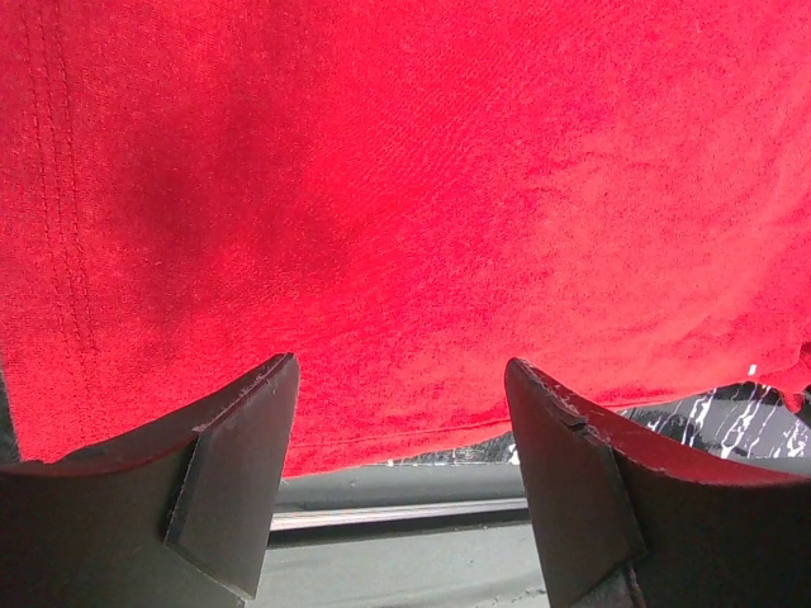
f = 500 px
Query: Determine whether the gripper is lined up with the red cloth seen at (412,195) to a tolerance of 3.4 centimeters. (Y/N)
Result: Y
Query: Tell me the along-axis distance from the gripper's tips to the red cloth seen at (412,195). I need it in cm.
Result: approximately 6.8 centimeters
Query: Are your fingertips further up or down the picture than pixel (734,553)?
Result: up
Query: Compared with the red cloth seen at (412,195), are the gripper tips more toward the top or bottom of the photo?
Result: bottom
